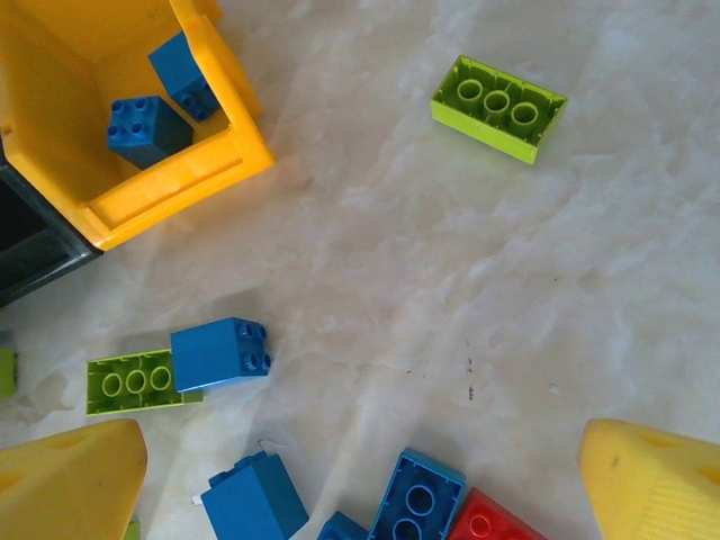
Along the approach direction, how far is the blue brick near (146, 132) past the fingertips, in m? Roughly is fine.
0.20 meters.
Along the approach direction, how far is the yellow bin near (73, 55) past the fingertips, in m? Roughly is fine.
0.28 meters.
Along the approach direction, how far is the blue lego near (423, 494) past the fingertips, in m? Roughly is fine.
0.07 meters.
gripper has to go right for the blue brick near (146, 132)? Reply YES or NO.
NO.
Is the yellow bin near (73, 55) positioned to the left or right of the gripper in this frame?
Left.
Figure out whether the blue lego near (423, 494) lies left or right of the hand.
Right.
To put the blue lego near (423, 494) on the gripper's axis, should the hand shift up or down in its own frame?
Down.
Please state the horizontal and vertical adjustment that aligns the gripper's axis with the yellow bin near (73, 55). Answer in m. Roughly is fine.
Left 0.20 meters and up 0.08 meters.
